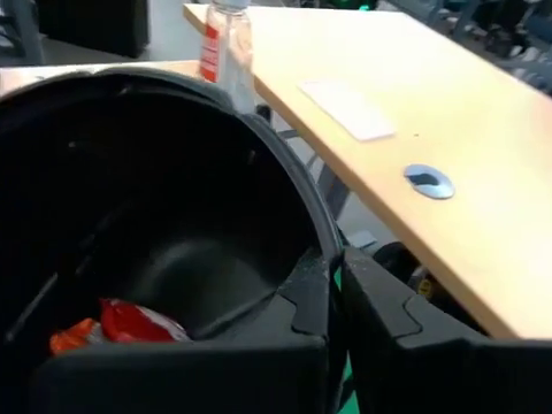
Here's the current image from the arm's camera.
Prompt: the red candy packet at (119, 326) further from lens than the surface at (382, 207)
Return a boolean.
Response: false

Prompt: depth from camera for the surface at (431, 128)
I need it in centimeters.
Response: I'd estimate 65.2 centimeters.

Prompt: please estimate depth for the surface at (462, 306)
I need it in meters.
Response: Estimated at 0.409 meters.

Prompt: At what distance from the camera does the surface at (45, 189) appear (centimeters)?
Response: It's roughly 18.0 centimeters from the lens.

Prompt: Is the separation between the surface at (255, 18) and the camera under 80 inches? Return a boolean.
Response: true

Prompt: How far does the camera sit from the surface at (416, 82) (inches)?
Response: Its depth is about 31.0 inches.

